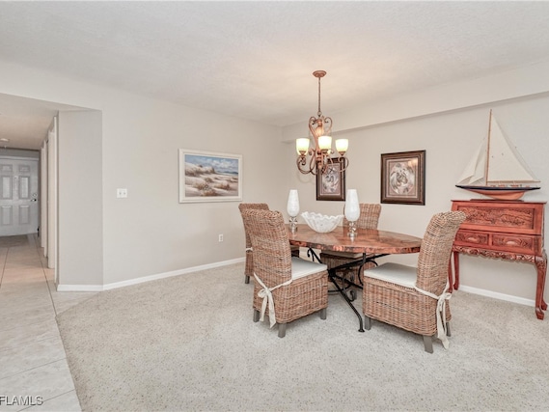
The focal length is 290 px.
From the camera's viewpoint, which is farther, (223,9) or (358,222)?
(358,222)

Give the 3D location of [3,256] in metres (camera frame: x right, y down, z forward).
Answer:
(-4.59, 0.85, 5.16)

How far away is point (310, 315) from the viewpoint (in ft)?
8.66

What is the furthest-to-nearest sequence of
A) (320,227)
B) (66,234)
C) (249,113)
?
(249,113)
(66,234)
(320,227)

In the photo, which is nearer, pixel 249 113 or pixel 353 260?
pixel 353 260

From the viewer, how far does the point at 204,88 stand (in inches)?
134

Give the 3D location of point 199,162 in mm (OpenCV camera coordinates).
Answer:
(-1057, -613, 4196)

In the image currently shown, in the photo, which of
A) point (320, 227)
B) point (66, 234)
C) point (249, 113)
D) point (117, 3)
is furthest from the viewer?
point (249, 113)

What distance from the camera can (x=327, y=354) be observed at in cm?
202

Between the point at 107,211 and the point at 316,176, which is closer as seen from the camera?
the point at 107,211

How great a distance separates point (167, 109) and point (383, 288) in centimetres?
336

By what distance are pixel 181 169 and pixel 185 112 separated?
782 mm

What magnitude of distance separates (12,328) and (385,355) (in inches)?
116

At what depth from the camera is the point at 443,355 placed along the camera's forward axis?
6.46 ft

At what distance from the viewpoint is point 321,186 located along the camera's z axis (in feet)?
16.2

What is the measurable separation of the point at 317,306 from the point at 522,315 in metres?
1.90

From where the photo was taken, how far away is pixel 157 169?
3837 millimetres

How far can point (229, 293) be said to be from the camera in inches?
128

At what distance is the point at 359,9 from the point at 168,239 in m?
3.33

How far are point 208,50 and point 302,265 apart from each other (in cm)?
198

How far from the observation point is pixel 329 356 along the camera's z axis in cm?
199

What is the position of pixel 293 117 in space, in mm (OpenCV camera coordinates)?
(309, -1400, 4636)

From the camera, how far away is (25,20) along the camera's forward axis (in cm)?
210
